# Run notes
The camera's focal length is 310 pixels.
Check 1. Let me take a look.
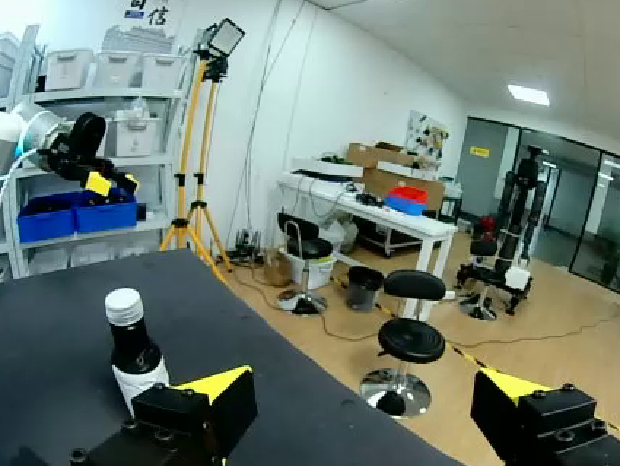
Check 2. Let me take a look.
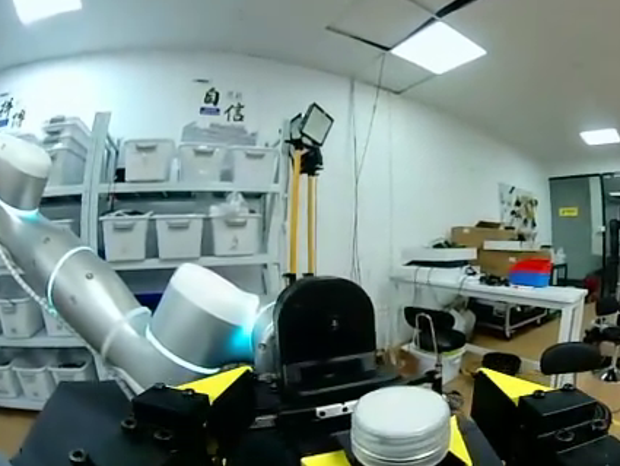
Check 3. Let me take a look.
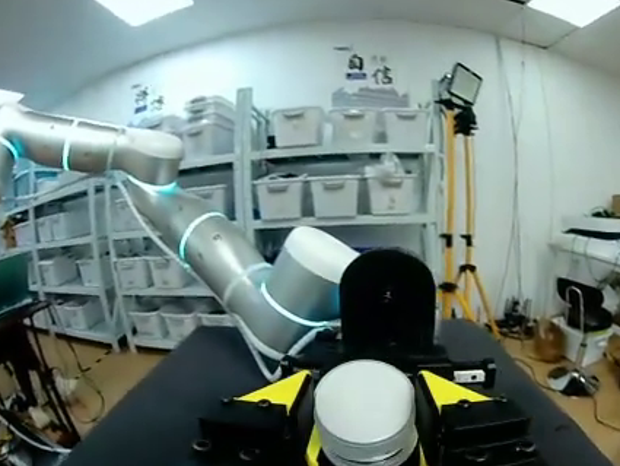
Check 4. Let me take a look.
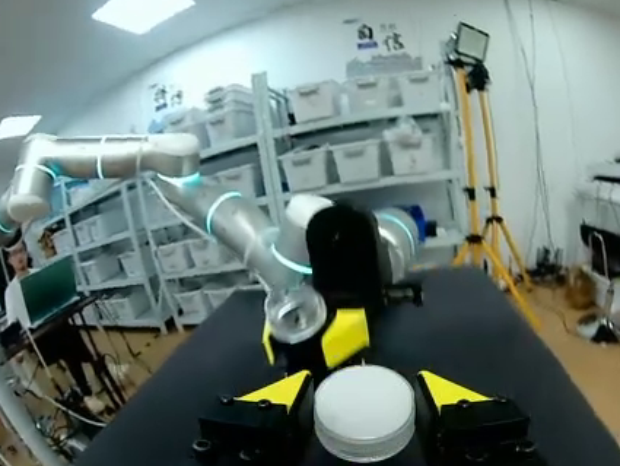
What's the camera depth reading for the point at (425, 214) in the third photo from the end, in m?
2.95
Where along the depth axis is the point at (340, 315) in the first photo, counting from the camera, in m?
2.11
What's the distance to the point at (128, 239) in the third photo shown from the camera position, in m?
2.14
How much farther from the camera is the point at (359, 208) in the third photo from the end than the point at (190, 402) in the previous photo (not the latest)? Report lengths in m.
2.22
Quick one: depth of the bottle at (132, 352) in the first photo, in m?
0.29
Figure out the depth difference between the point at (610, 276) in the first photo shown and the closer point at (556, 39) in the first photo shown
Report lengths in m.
1.51
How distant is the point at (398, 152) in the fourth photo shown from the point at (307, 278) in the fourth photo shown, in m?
1.43
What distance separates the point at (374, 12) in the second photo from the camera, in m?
1.71
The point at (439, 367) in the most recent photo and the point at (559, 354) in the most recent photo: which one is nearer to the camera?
point at (439, 367) in the most recent photo
